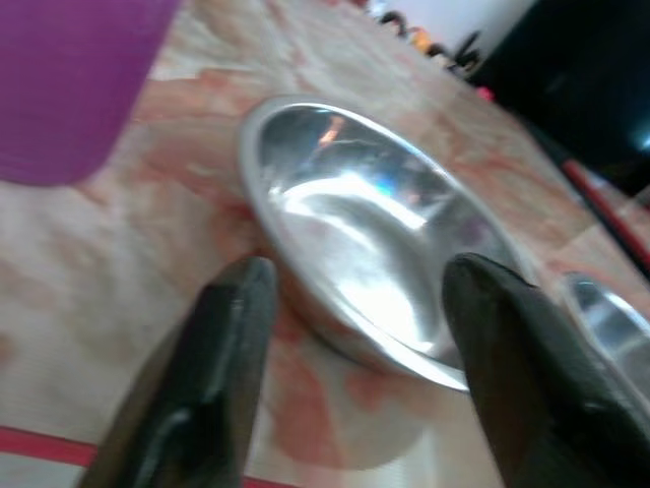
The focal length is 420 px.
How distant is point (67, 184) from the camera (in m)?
0.155

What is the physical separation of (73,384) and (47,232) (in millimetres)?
57

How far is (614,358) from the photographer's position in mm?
288

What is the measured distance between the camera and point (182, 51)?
27.9cm

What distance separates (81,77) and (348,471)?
150mm

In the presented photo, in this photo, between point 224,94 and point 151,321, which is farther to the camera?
point 224,94

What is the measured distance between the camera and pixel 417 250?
0.253 metres

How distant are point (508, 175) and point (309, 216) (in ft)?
1.327

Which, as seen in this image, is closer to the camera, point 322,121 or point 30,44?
point 30,44

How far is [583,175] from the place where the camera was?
936 millimetres

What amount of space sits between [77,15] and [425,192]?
19.3 centimetres

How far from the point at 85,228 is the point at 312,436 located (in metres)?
0.110

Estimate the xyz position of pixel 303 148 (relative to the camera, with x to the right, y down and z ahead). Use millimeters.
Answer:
(-13, -50, 218)

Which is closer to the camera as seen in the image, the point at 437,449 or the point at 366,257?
the point at 437,449

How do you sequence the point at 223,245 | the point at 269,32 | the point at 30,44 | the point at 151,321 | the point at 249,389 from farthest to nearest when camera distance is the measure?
the point at 269,32 → the point at 223,245 → the point at 151,321 → the point at 30,44 → the point at 249,389

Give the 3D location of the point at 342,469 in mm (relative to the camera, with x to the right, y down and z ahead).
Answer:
(5, 77, 140)

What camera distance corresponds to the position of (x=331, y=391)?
15.8 centimetres

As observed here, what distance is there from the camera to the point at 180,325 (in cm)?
7.0

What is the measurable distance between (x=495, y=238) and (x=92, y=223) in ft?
0.645

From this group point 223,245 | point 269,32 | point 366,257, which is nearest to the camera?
point 223,245

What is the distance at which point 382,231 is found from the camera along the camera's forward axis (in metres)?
0.249

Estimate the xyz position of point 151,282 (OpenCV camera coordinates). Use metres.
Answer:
(-0.064, 0.014, 0.149)

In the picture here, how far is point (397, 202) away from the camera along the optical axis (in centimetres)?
25.4
